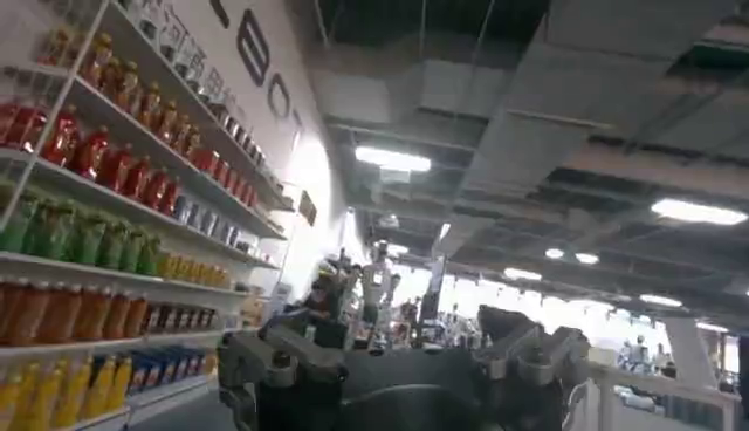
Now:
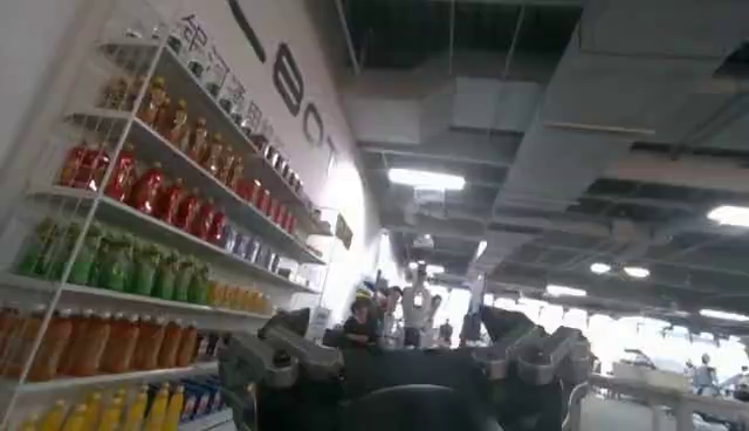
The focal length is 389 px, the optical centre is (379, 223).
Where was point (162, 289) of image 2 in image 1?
[108, 259]
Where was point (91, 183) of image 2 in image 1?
[26, 144]
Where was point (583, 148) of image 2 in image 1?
[544, 137]
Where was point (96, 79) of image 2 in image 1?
[32, 30]
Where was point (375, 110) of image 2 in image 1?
[343, 86]
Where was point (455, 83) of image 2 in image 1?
[425, 66]
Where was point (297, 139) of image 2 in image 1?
[261, 111]
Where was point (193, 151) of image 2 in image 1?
[144, 117]
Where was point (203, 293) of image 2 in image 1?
[153, 264]
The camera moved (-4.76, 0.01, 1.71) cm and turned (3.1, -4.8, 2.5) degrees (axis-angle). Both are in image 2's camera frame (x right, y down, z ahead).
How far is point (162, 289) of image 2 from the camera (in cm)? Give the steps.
In image 1: (108, 259)
Lens distortion: small
Without the rotation = (108, 259) rotated by (-3.1, 4.8, -2.5) degrees = (154, 289)
Disparity in x = 154 - 162 = -8 px, too small to triangulate
Depth ≈ 166.0 cm
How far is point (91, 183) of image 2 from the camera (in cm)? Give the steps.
In image 1: (26, 144)
Lens distortion: small
Without the rotation = (26, 144) rotated by (-3.1, 4.8, -2.5) degrees = (81, 184)
Disparity in x = 81 - 91 = -10 px
Pixels from centre = 81 - 379 = -298 px
Depth = (focal length * move right - pixels from centre * move ahead) / disparity = (389 * (-4.76) - (-298) * 1.71) / (-10) = (-1851.64 - (-509.58)) / (-10) = -1342.06 / (-10) = 134.2 cm
